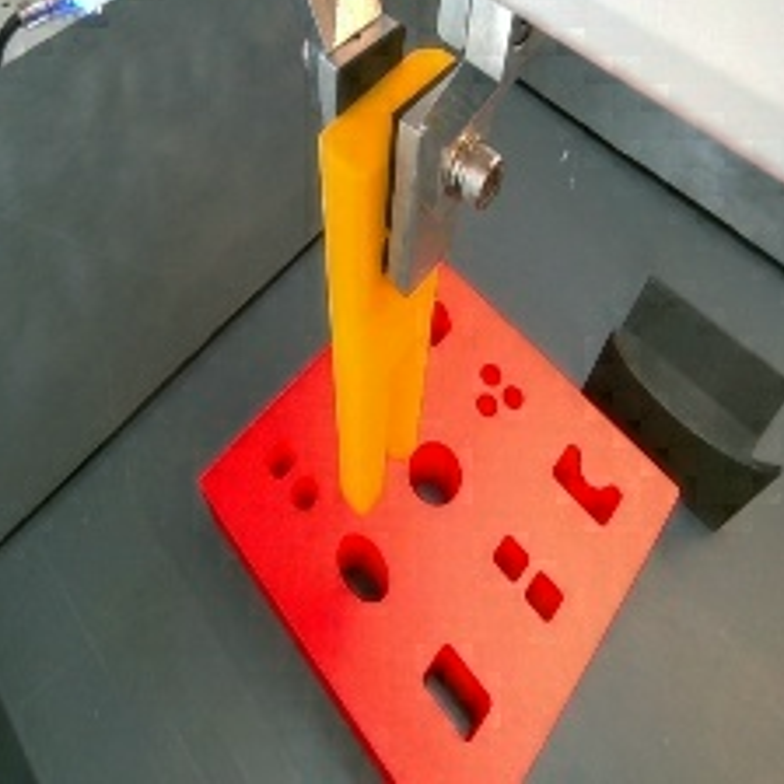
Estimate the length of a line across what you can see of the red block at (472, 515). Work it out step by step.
True size ≈ 23.0 cm
Edge pixels: (317, 671), (587, 401)
Size in pixels = √((587 − 317)² + (671 − 401)²) = 382 px
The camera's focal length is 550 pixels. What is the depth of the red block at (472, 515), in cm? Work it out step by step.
Distance = focal length × true size ÷ size in pixels = 550 × 23.0 ÷ 382 = 33.1 cm
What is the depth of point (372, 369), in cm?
17.6
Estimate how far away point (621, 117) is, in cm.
57.2
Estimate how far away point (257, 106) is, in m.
0.48
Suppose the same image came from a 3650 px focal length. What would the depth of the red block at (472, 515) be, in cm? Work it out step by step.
Distance = focal length × true size ÷ size in pixels = 3650 × 23.0 ÷ 382 = 219.8 cm
